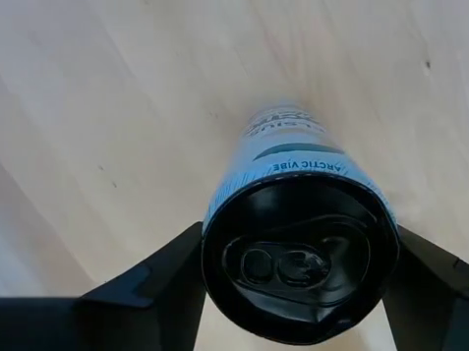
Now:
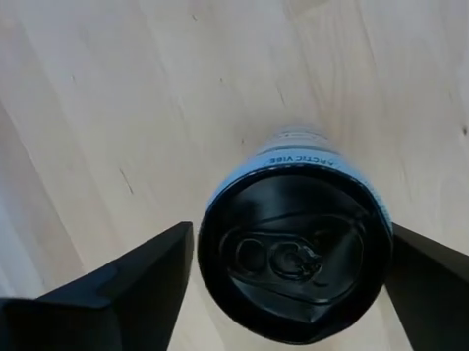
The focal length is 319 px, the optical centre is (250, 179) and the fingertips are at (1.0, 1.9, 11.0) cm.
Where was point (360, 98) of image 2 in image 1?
[324, 59]
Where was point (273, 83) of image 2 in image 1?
[236, 56]
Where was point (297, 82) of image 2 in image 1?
[259, 51]
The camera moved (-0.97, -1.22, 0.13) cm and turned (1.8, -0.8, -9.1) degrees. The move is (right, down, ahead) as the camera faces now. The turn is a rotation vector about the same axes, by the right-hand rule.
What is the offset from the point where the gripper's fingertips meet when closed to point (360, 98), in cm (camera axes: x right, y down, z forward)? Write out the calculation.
Same point in image 1: (324, 59)
Lens distortion: small
Corrected for the turn = (324, 59) rotated by (-1.8, 0.8, 9.1) degrees = (345, 83)
Shift in x = 345 - 360 = -15 px
Pixels from centre = 345 - 250 = 95 px
Depth = (focal length × move right - pixels from centre × move ahead) / shift = (319 × (-0.97) - 95 × 0.13) / (-15) = (-309.43 - 12.35) / (-15) = -321.78 / (-15) = 21.5 cm
Right of the camera = (x - centre x) × depth / focal length = (360 - 250) × 21.5 / 319 = 7.4 cm
Down from the camera = (y - centre y) × depth / focal length = (98 - 179) × 21.5 / 319 = -5.5 cm
Offset = (right, down, depth) - fingertips = (7.4, -5.5, 21.5) - (1.0, 1.9, 11.0) = (6.4, -7.4, 10.5) cm
Between the fingers? no
